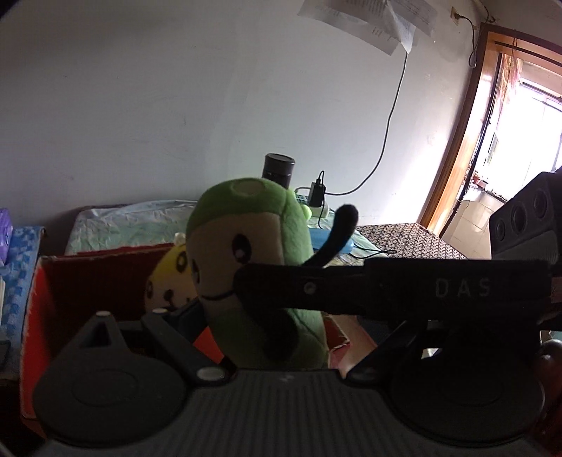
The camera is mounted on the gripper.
Depth of point [463, 226] from the viewer? Roughly is fine. 231 cm
Distance, point [421, 150] to point [142, 275]? Roughly is fine. 129 cm
Find the distance between point [239, 306] and the camera. Roughly is fine. 11 cm
Compared with point [119, 108], is point [142, 275] closer to the camera? yep
What is the distance between point [463, 226] and point [119, 108], measured point to point? Roughly is fine. 289 cm
What distance is point [421, 150] from the camera at? Roughly is fine. 114 cm
How far do you reckon point [384, 49] is from point [239, 306]? Roughly is fine. 63 cm
Is point [384, 49] more distant from the camera than 100 cm? nope
